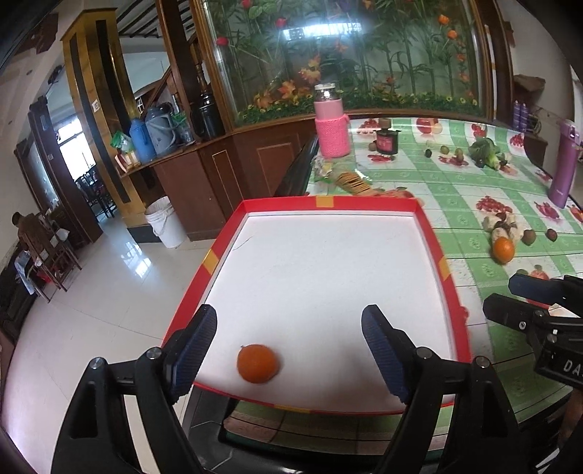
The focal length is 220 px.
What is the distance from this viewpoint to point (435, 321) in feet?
0.559

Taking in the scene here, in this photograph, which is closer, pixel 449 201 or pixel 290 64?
pixel 449 201

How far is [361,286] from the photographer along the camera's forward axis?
21.7 cm

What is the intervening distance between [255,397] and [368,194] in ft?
1.078

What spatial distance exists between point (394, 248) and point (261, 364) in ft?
0.641

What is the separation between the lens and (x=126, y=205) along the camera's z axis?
1.675 meters

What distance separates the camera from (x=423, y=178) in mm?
374

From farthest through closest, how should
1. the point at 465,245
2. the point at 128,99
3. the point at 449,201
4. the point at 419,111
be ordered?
the point at 128,99 > the point at 419,111 > the point at 449,201 > the point at 465,245

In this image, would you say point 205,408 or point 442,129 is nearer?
point 205,408

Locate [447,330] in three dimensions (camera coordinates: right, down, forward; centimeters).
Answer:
(14.6, 7.8, 15.9)

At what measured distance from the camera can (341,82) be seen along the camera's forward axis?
106.0 cm

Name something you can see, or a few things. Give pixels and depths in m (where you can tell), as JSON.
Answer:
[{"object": "purple bottle", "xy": [562, 164]}, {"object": "pink-sleeved jar", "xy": [332, 125], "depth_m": 0.457}, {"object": "red-rimmed tray", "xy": [328, 202], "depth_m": 0.310}, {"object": "dark red cup", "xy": [387, 140], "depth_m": 0.465}]

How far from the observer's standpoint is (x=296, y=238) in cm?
29.0

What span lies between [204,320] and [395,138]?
0.557 m

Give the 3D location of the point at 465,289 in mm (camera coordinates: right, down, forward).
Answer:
(193, 47, 188)

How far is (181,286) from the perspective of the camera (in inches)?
53.83

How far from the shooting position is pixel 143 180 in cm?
161.6

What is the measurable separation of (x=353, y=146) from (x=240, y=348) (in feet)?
1.878
